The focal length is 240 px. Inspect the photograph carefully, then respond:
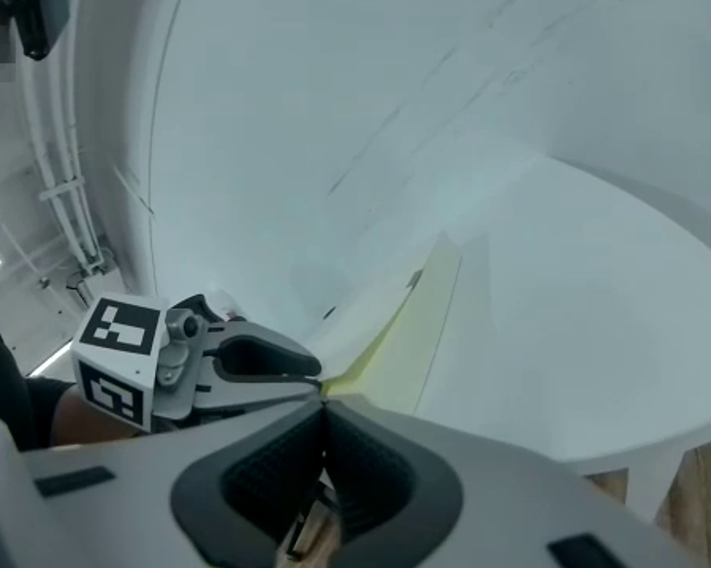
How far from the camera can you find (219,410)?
149 millimetres

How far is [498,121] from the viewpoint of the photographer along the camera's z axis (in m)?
0.45

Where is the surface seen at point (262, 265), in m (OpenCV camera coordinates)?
(-0.448, -0.093, 1.092)

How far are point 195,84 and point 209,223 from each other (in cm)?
68.3

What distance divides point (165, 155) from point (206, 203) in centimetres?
42.6

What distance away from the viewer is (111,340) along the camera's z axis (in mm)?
116

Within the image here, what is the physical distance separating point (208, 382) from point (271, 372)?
0.239 feet

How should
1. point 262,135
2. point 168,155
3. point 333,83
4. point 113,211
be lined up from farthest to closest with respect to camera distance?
point 113,211, point 168,155, point 262,135, point 333,83

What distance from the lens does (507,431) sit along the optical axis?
0.12m

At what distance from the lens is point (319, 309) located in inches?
42.00

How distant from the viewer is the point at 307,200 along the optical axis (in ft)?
2.57

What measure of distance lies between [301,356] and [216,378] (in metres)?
0.08

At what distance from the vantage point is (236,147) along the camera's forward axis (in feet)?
2.59

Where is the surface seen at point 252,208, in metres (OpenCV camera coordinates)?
(-0.427, -0.322, 0.921)

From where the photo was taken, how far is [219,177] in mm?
912

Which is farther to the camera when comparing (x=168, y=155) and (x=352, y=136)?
(x=168, y=155)

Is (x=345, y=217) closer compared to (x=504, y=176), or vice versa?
(x=504, y=176)
